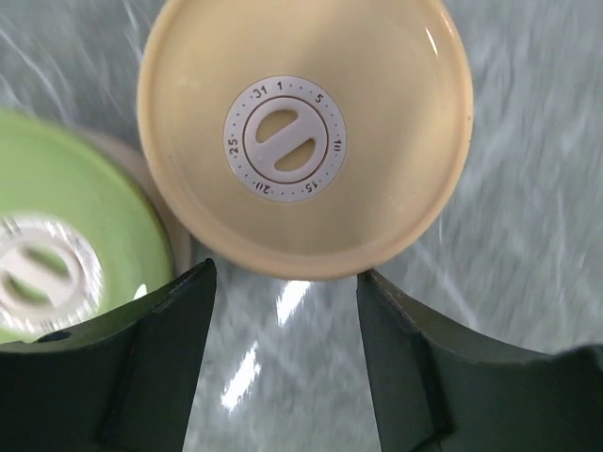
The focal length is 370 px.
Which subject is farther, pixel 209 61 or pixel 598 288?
pixel 598 288

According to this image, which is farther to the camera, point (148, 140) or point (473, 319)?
point (473, 319)

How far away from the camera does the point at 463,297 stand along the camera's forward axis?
0.755 feet

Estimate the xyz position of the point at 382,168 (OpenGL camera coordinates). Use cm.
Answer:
(2.8, 2.0, -12.5)

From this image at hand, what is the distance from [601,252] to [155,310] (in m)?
0.278

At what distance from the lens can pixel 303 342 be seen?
218 millimetres

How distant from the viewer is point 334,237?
126 millimetres

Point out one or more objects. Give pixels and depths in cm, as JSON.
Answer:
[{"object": "orange-lidded tin", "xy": [303, 137], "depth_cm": 12.0}, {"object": "green-lidded tin", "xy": [56, 235], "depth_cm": 12.2}]

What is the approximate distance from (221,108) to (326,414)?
19.7 cm

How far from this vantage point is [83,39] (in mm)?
171

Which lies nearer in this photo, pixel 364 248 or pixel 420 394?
pixel 420 394

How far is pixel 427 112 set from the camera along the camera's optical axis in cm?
12.5

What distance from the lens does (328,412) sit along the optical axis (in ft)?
0.754

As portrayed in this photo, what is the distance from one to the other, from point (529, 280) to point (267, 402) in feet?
0.600

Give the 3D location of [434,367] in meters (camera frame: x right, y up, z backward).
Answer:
(0.024, -0.025, -0.065)

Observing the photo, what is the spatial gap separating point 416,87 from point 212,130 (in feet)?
0.228

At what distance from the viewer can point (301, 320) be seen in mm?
215

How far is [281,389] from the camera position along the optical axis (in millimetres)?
221
